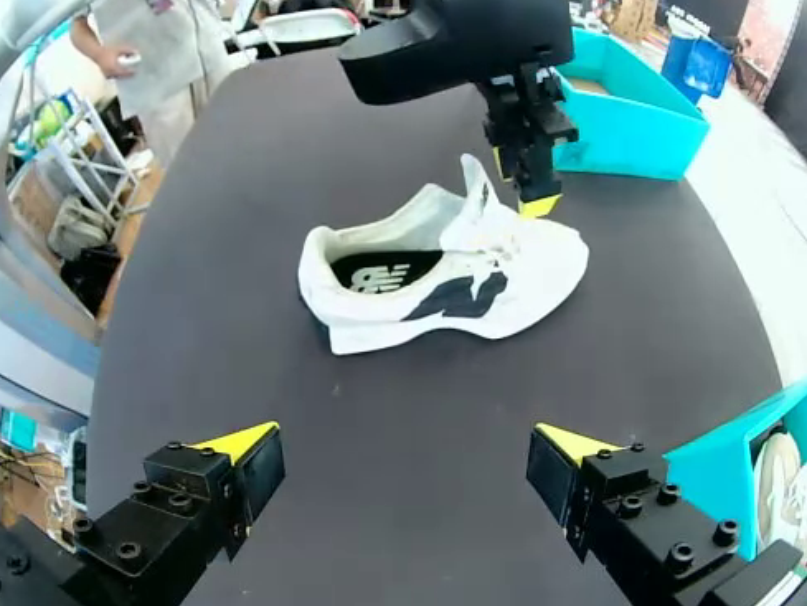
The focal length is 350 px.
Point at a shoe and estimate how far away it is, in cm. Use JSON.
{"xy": [443, 278], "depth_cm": 26.9}
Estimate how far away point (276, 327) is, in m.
0.349
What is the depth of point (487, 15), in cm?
10.5
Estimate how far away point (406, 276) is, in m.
0.328
